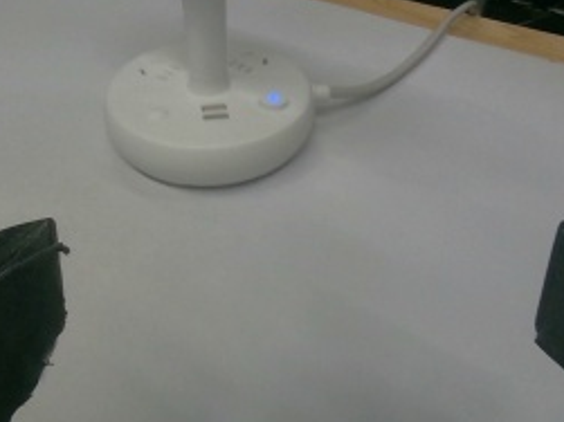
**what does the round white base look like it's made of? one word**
plastic

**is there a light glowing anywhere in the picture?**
yes, there's a small blue light glowing on the round white base.

**Where along the depth axis is point (156, 227), counting from the camera? In metres, please. Tell me briefly.**
Looks like 0.235m.

**Estimate the distance from the camera to the lit blue button @ (275, 102). In metres, please. Tell me briefly.**
0.259m.

**How far into the scene is point (481, 326), counting from the camera? In metres, please. Tell me briefly.**
Approximately 0.208m.

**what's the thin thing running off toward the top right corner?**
a white power cord

**i need the depth for point (540, 257)
In metres, please. Answer in a sentence.**
I'd estimate 0.236m.

